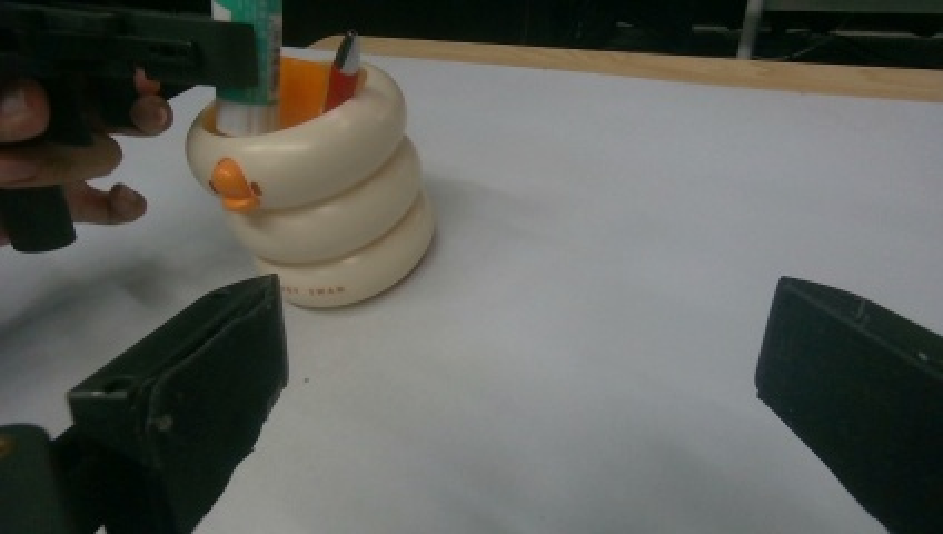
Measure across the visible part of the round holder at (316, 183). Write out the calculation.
True size ≈ 9.3 cm
Edges: (235, 235), (404, 131)
Apparent size = √((404 - 235)² + (235 - 131)²) = 198 px
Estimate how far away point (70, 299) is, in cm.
30.1
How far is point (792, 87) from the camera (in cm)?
38.2
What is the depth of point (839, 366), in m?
0.070
